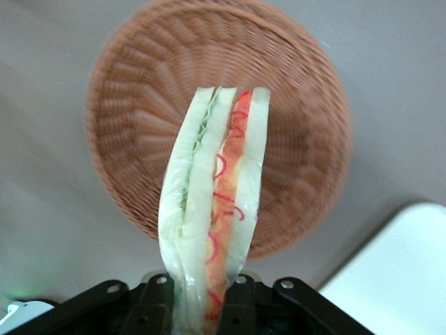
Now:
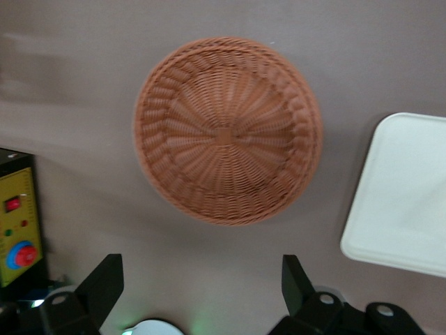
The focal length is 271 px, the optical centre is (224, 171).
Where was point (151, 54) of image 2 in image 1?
out of view
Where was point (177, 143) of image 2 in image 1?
[147, 121]
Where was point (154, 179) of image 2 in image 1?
[97, 155]
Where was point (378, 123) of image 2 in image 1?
[406, 205]
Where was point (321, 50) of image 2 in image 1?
[383, 83]
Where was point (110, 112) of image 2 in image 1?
[74, 42]
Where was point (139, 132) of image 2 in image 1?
[98, 88]
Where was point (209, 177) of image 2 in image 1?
hidden
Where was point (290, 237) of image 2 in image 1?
hidden
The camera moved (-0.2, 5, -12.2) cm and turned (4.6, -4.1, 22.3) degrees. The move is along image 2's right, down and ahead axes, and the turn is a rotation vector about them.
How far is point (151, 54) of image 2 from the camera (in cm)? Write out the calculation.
Match in image 1: out of view, so can't triangulate
Depth by eye: about 44.4 cm
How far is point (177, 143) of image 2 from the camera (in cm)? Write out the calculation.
Match in image 1: (147, 121)
Lens distortion: small
With the camera's turn undone = (147, 121) rotated by (-4.6, 4.1, -22.3) degrees = (159, 172)
Disparity in y = 172 - 143 = 29 px
Pixels from centre = 172 - 171 = 1 px
Depth = (focal length * move down - pixels from centre * move ahead) / disparity = (271 * 5 - 1 * (-12.2)) / 29 = (1355 - (-12.2)) / 29 = 1367.2 / 29 = 47.1 cm
